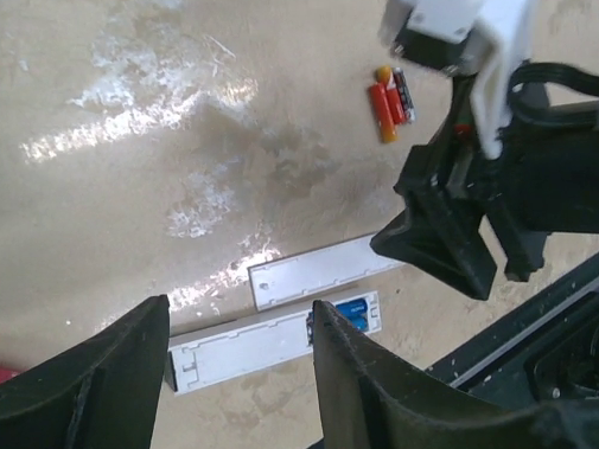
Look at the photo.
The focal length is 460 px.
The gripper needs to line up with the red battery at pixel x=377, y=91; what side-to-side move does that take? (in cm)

9.1 cm to the right

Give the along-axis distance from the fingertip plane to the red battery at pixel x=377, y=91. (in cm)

approximately 21.5 cm

